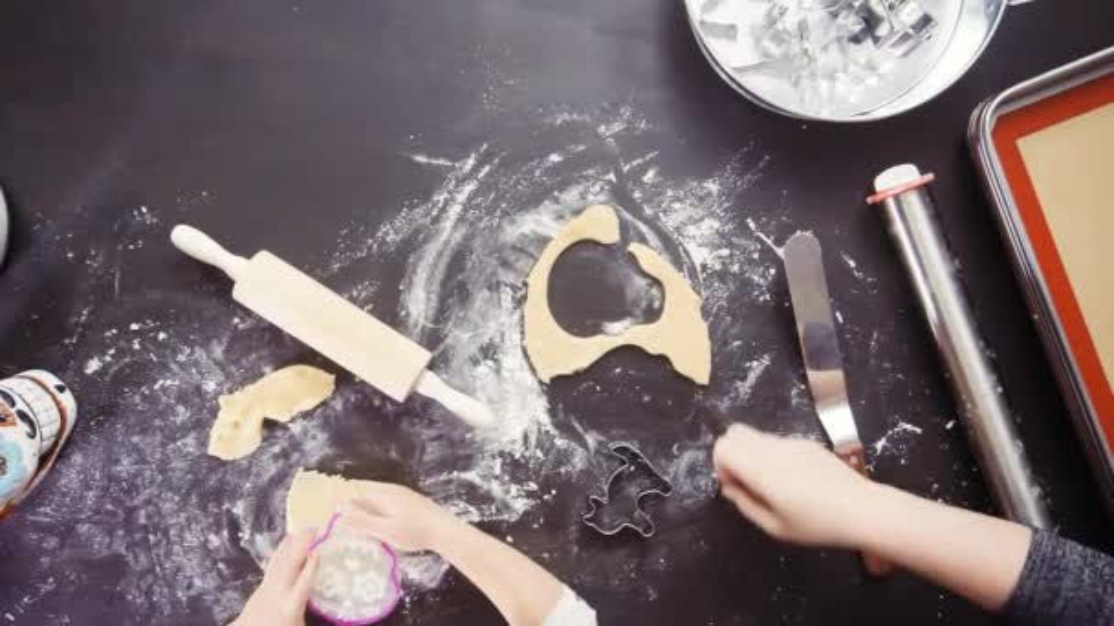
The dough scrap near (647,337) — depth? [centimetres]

I'd say 143.6 cm.

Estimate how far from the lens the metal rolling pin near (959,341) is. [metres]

Estimated at 1.421 m.

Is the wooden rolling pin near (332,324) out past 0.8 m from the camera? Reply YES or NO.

YES

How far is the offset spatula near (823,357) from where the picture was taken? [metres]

Maybe 1.429 m.

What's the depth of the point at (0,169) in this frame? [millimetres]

About 1419 mm from the camera.

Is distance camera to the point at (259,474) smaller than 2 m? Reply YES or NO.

YES

